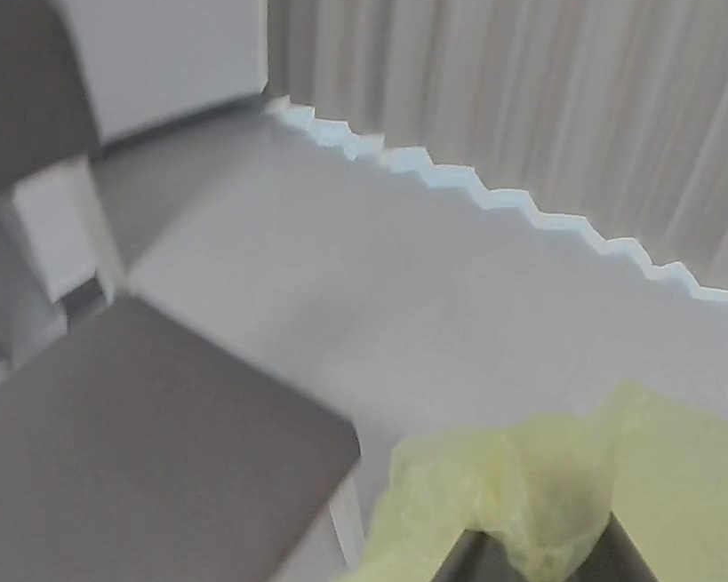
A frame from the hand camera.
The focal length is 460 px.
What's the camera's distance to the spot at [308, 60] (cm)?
Around 188.7 centimeters.

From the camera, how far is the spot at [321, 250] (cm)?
It's 132.2 centimeters away.

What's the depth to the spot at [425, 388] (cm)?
The camera is 97.8 centimeters from the spot at [425, 388].

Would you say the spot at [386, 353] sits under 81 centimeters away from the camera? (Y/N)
N

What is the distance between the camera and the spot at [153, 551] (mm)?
Depth: 349 millimeters.

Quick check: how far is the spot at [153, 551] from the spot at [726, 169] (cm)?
About 141.8 centimeters.

